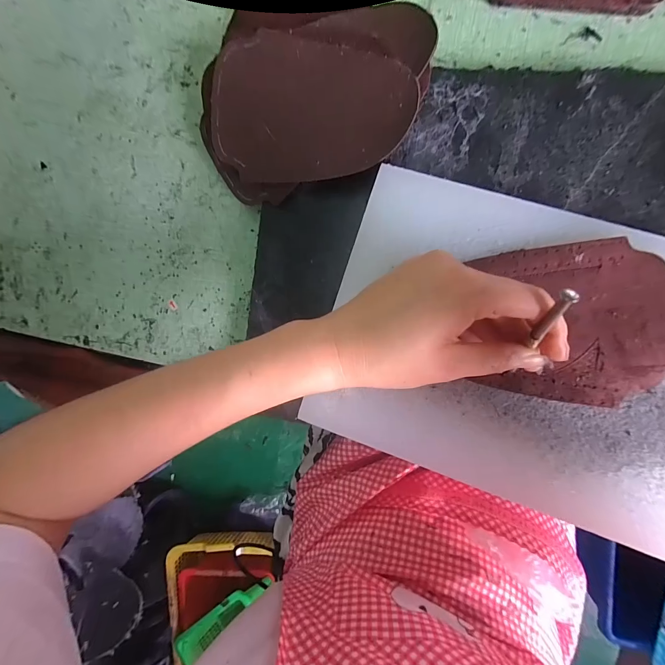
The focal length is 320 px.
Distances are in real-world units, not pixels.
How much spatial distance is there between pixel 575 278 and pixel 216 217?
295 millimetres

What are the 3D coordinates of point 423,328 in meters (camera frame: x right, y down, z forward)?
(0.045, -0.002, 0.159)

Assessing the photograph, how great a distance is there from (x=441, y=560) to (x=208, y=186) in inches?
15.93

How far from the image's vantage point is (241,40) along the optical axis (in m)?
0.245

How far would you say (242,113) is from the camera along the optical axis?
0.829ft

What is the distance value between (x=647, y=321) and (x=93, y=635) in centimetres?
132.0

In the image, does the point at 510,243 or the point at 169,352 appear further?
the point at 169,352

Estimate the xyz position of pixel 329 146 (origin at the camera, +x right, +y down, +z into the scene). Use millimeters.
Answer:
(-2, -139, 241)

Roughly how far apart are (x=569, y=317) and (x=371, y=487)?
0.228 metres

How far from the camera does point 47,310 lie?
343mm

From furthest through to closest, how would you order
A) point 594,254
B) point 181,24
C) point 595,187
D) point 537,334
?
point 181,24, point 595,187, point 594,254, point 537,334

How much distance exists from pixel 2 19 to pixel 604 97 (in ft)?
1.845

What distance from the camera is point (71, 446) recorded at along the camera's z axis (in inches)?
7.31

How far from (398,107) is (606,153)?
154 mm

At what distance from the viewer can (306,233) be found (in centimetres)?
27.3

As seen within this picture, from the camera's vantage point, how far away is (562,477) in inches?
8.72

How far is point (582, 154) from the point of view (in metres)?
0.235

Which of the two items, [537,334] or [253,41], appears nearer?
[537,334]

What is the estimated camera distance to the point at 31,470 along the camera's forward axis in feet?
0.583

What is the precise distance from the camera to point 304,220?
273 millimetres

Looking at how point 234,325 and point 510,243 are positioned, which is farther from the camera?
point 234,325

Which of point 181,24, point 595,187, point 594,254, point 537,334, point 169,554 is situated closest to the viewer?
point 537,334

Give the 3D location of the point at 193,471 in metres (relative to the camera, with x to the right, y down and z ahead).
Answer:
(-0.473, 0.472, 1.100)
